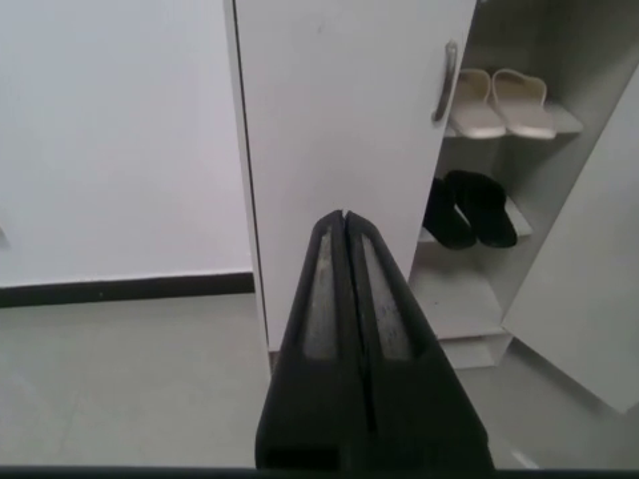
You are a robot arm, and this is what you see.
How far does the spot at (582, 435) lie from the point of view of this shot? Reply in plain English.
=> The depth is 0.997 m.
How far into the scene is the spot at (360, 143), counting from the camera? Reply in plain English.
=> Looks like 0.591 m.
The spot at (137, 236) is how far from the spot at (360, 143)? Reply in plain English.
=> approx 0.695 m
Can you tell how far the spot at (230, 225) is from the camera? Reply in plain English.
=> I'd estimate 1.067 m.
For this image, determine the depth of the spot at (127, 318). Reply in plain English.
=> 1.155 m from the camera.
